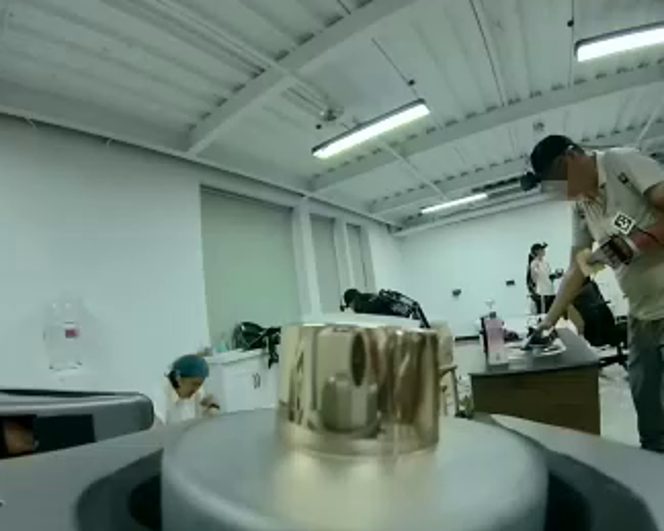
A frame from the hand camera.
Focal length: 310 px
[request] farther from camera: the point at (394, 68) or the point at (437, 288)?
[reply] point at (437, 288)
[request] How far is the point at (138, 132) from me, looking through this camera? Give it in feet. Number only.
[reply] 7.7
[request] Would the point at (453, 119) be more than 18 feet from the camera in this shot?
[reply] No.
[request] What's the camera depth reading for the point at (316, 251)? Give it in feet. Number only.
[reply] 15.0
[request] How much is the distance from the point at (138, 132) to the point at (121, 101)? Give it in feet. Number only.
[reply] 1.0
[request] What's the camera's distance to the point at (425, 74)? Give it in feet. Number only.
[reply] 7.5
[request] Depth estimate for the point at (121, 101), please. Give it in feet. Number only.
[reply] 6.8
